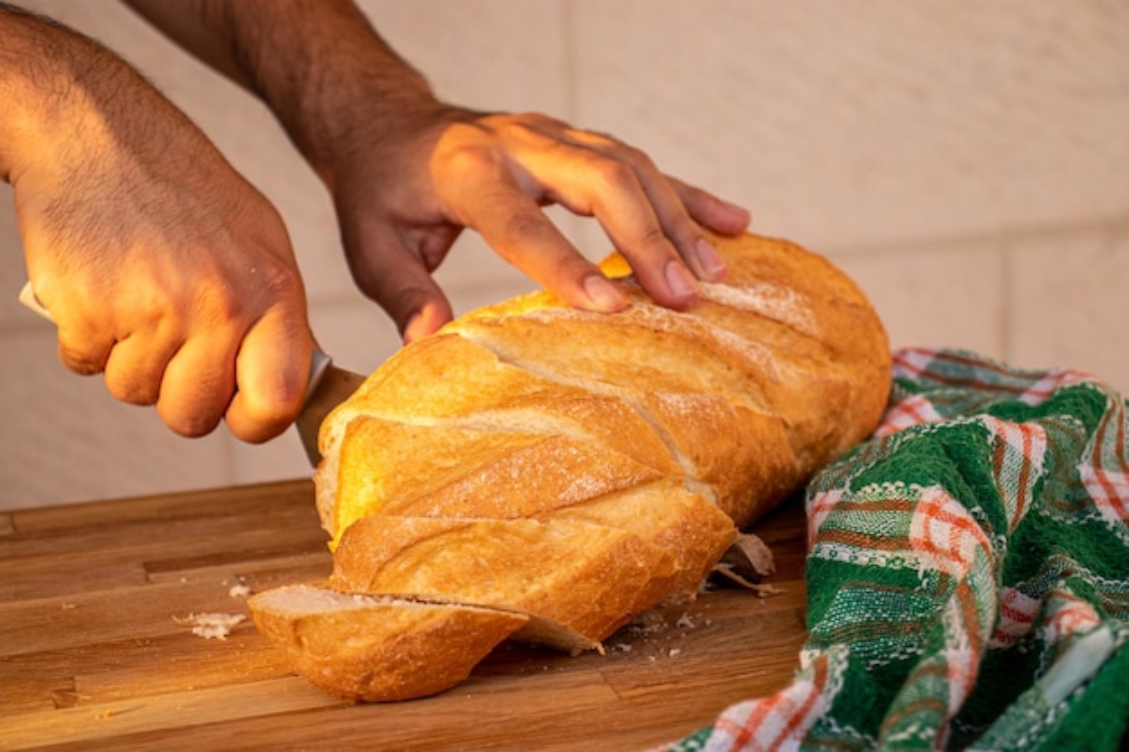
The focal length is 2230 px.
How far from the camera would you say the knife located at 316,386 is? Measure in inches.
The camera is 35.9 inches from the knife located at 316,386.
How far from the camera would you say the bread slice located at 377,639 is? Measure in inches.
The camera is 30.2 inches from the bread slice located at 377,639.
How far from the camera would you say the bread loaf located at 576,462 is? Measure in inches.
The camera is 32.1 inches from the bread loaf located at 576,462.
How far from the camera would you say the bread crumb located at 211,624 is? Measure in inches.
The camera is 33.5 inches from the bread crumb located at 211,624.
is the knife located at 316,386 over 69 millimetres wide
No.
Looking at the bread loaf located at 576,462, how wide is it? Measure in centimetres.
I'd estimate 12.8 centimetres.
